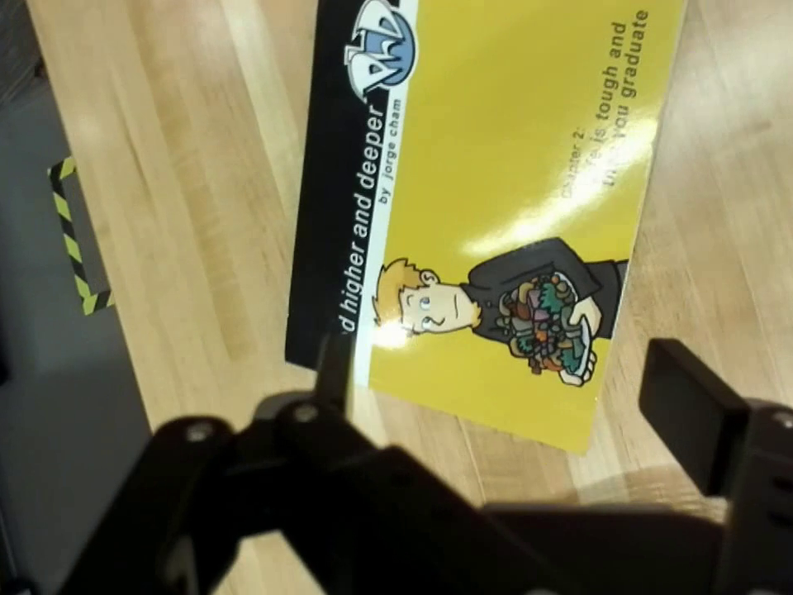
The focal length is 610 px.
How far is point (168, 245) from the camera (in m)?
0.443
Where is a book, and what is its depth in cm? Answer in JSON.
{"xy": [488, 97], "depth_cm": 31.3}
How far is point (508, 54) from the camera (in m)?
0.306
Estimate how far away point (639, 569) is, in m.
0.082
